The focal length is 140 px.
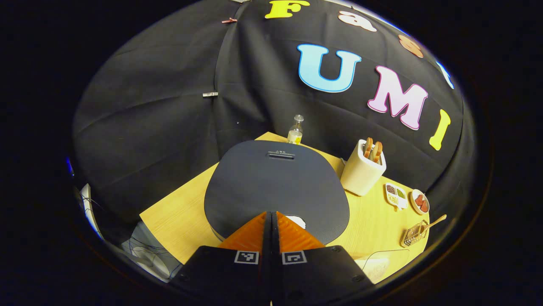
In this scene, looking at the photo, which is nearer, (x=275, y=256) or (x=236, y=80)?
(x=275, y=256)

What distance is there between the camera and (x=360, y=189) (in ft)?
1.34

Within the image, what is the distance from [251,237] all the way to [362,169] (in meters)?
0.42

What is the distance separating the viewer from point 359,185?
40.7 cm

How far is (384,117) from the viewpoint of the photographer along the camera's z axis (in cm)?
49.9

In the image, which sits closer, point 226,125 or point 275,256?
point 275,256

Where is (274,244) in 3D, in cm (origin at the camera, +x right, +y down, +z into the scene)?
(0.0, 7.7, 8.5)

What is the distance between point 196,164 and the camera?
2.669ft

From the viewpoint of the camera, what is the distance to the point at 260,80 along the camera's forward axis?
65.8 cm

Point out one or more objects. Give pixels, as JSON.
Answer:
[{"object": "white button", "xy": [297, 221]}]

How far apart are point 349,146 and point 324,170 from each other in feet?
1.79

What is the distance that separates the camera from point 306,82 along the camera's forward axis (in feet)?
1.92

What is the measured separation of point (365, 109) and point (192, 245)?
2.868ft

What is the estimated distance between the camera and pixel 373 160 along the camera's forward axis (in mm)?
386

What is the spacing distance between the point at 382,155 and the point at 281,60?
2.330 ft

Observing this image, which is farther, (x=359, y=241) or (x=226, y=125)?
(x=226, y=125)

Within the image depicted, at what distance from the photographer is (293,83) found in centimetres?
61.5

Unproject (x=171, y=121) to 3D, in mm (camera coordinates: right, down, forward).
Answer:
(-554, -209, 552)
